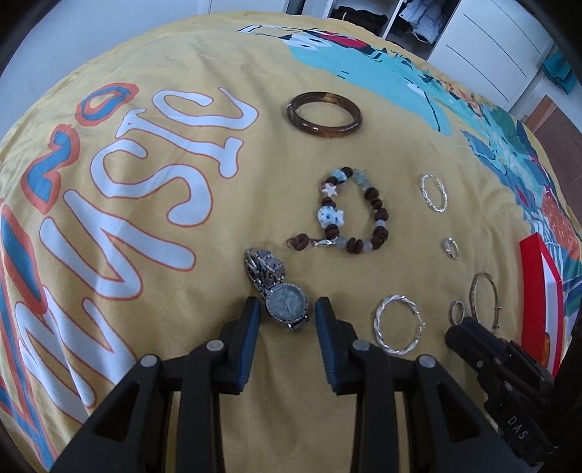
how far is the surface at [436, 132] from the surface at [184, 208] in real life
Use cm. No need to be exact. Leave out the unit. 34
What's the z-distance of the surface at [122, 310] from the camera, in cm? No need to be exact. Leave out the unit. 8
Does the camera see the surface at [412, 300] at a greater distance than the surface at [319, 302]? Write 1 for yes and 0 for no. 1
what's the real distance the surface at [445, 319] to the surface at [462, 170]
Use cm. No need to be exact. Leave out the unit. 21
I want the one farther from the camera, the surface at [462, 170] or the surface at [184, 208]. surface at [462, 170]
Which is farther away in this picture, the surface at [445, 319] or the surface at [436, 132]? surface at [436, 132]
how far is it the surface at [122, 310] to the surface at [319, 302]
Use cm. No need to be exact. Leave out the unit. 10
